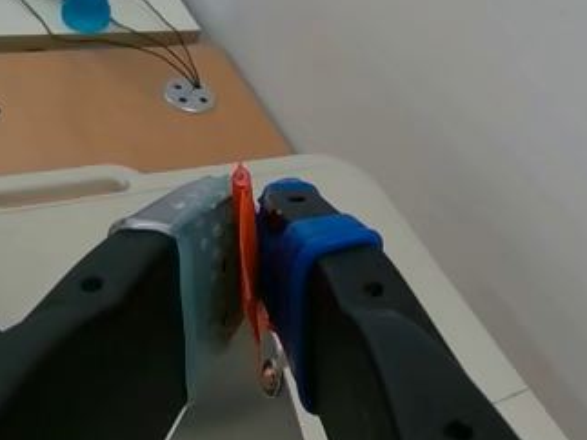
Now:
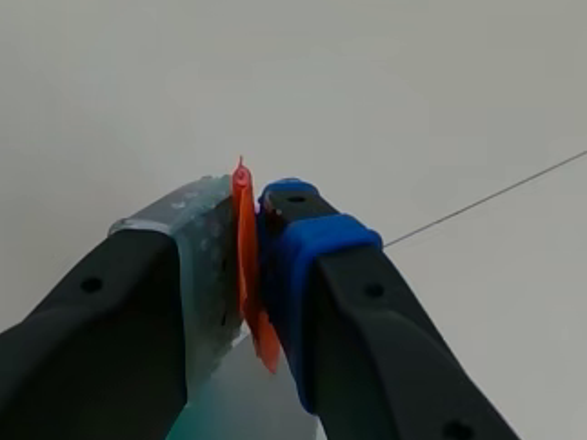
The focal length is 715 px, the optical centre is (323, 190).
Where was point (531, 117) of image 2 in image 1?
hidden
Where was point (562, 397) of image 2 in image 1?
out of view
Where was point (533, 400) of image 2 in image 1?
out of view
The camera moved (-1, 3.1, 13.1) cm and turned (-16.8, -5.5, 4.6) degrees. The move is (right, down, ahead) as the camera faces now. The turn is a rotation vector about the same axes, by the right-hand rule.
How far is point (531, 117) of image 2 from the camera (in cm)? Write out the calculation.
In image 1: hidden, so can't triangulate
Depth by eye ≈ 36.6 cm
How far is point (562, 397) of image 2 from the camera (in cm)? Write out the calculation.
In image 1: out of view, so can't triangulate
Depth by eye ≈ 29.2 cm
